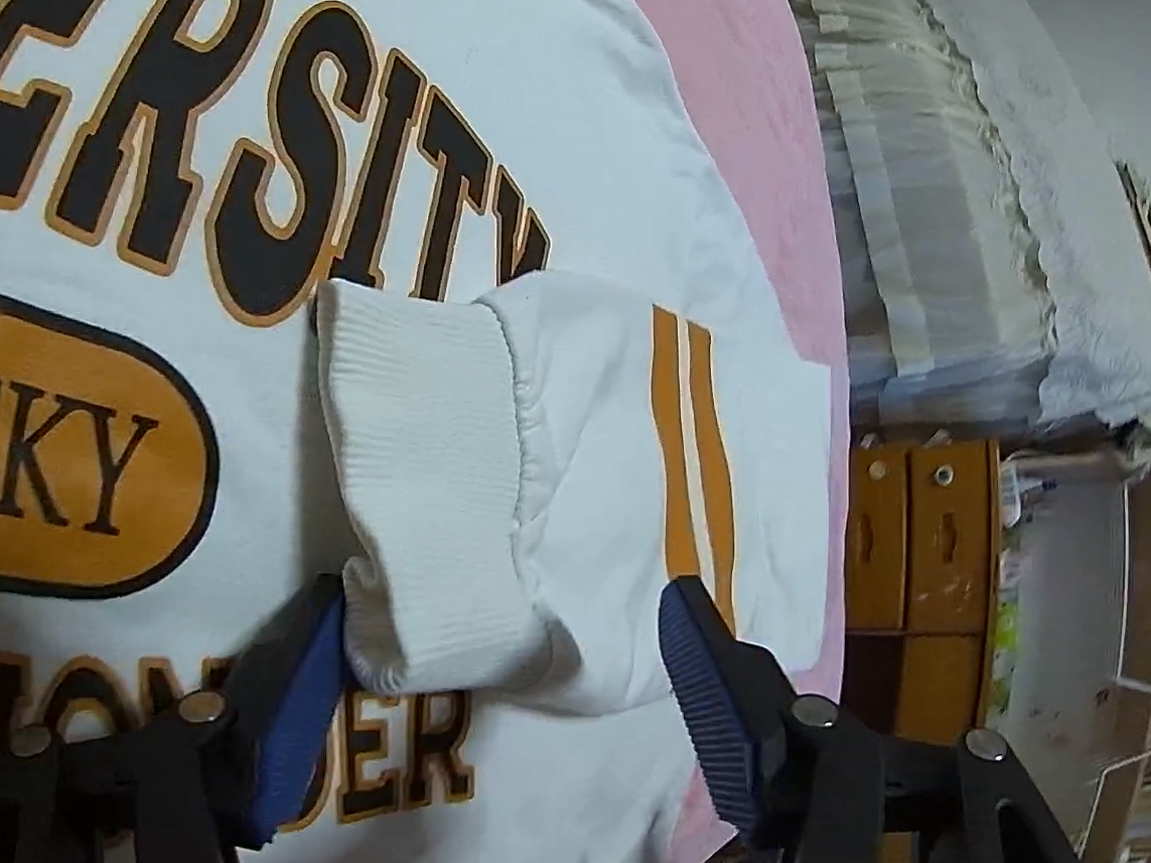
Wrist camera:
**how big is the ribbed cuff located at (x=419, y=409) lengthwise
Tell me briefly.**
About 80 millimeters, I think.

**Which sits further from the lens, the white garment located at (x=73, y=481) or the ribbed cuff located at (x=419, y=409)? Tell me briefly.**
Probably the ribbed cuff.

